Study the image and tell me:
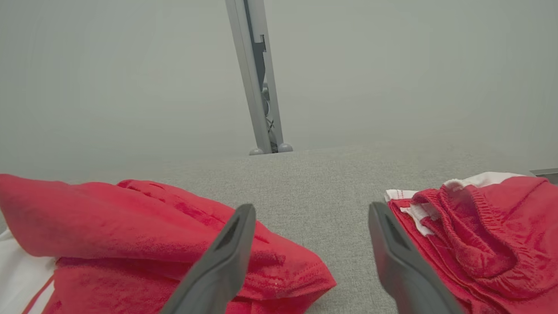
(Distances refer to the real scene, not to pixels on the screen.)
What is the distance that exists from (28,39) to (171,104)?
30.5 cm

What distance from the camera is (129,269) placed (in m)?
0.190

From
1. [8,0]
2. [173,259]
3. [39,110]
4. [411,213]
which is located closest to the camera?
[173,259]

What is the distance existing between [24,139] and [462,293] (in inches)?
38.06

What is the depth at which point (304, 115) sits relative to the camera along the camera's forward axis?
729 millimetres

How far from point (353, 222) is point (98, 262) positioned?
0.685ft

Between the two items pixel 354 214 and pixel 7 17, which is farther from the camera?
pixel 7 17

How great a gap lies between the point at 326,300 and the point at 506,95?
2.508ft

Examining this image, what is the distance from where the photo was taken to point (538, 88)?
0.655m

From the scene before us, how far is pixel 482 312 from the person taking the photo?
0.545 feet

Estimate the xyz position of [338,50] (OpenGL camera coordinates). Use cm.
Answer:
(13.5, 23.8, -65.0)

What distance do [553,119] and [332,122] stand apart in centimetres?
60.8

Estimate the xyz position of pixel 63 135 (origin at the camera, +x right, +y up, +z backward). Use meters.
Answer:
(-0.534, 0.051, -0.752)

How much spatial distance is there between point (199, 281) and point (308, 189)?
27.0cm

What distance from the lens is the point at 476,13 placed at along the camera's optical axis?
0.595 metres

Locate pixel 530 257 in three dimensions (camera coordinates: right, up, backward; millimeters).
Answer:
(170, -67, -164)

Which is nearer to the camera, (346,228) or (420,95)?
(346,228)

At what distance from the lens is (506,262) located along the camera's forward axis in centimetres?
17.4

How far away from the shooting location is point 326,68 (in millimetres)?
670

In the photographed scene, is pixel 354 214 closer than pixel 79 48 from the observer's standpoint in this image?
Yes

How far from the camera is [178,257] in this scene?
0.571 feet

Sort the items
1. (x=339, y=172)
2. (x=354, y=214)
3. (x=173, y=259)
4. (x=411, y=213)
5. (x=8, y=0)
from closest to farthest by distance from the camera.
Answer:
(x=173, y=259), (x=411, y=213), (x=354, y=214), (x=339, y=172), (x=8, y=0)

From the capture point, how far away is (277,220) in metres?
0.288
